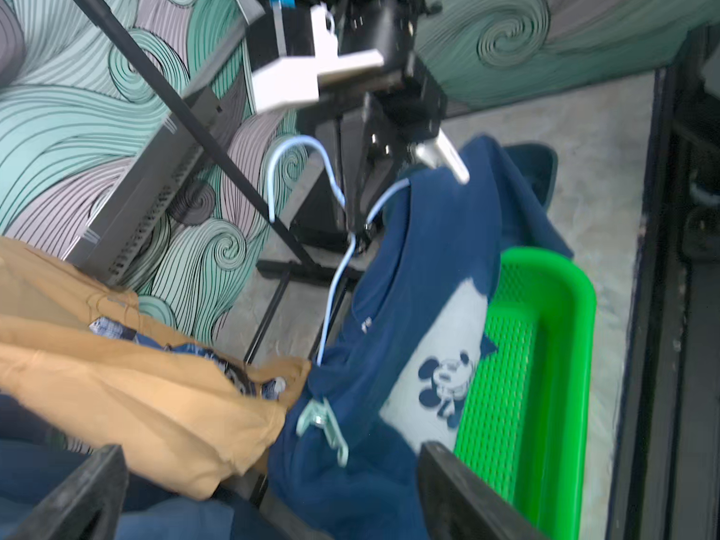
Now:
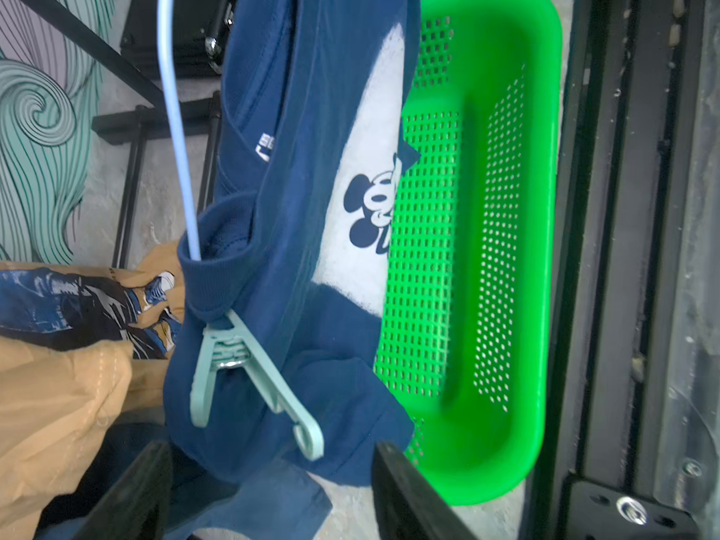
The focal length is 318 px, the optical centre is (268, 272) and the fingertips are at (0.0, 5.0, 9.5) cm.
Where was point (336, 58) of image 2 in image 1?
[420, 291]
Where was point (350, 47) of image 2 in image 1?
[433, 286]
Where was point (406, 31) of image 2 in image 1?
[481, 277]
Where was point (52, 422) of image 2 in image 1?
[248, 428]
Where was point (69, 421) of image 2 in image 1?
[254, 432]
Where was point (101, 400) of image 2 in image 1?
[270, 429]
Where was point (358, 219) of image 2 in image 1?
[427, 387]
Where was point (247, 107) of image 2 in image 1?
[364, 302]
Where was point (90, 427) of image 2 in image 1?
[261, 441]
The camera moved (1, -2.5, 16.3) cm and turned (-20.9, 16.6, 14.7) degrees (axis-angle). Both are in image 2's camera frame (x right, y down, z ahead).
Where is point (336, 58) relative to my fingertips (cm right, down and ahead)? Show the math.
Match in image 1: (420, 291)
Lens distortion: small, but non-square pixels can throw off triangulation
Depth by eye ≈ 15.8 cm
Right of the camera ≈ 3.4 cm
Down from the camera ≈ -10.0 cm
From the fingertips = (right, down, depth) - fingertips = (3.4, -10.0, 15.8) - (0.0, 5.0, 9.5) = (3.4, -15.0, 6.3) cm
Would the fingertips close on that exact spot? no
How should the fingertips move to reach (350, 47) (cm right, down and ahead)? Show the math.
Match in image 1: (433, 286)
Lens distortion: small, but non-square pixels can throw off triangulation
Depth by eye ≈ 17.0 cm
Right of the camera ≈ 4.4 cm
Down from the camera ≈ -11.3 cm
From the fingertips = (right, down, depth) - fingertips = (4.4, -11.3, 17.0) - (0.0, 5.0, 9.5) = (4.4, -16.3, 7.5) cm
Would the fingertips close on that exact spot? no
